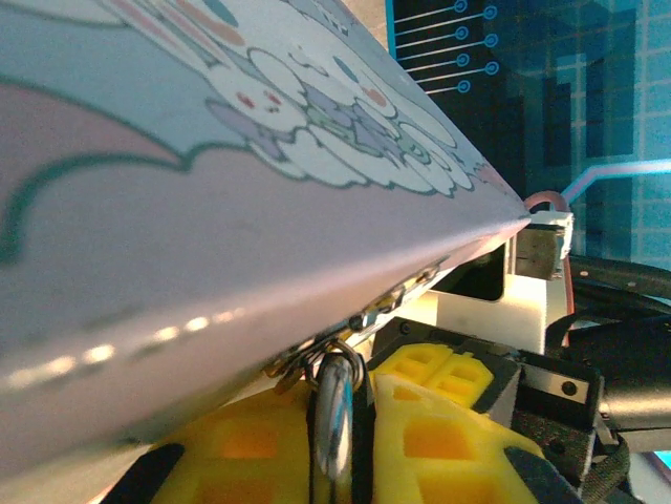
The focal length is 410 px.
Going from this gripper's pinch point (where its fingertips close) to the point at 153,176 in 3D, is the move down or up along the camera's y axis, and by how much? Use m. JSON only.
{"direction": "up", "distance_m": 0.042}

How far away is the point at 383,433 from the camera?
2.62 inches

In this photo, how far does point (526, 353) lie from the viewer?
7.20 inches

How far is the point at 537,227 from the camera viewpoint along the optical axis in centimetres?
17.2

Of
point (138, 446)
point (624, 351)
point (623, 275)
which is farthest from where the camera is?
point (623, 275)

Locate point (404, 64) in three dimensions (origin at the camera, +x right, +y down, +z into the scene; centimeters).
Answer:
(10.4, -28.3, 61.7)

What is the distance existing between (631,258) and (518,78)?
285mm

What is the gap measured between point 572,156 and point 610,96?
83 mm

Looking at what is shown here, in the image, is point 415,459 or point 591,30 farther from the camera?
point 591,30

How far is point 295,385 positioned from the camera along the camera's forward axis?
0.08 meters

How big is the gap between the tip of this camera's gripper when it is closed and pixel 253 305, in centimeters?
5.7

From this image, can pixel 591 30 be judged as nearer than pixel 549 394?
No

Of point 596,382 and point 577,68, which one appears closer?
point 596,382

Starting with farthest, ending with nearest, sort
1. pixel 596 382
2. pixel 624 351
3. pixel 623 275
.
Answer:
1. pixel 623 275
2. pixel 624 351
3. pixel 596 382

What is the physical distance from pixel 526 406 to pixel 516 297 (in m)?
0.05

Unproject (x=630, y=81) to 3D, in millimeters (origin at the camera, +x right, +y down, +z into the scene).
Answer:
(369, -212, 504)

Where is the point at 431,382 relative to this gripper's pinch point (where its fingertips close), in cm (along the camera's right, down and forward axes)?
(3.4, 1.4, 5.6)

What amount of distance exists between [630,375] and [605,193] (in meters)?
0.41

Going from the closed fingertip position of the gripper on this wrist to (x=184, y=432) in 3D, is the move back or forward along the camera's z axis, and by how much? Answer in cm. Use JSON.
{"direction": "back", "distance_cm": 2.7}

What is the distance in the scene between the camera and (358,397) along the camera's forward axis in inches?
3.06

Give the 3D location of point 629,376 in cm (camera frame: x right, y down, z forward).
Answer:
(15.4, 6.5, 21.1)

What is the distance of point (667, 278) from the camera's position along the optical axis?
414mm

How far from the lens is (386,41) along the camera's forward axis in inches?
21.78

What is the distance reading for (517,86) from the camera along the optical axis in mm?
557

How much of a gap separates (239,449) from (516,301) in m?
0.15

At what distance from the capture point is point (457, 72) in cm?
58.7

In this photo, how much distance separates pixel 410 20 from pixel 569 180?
1.067 feet
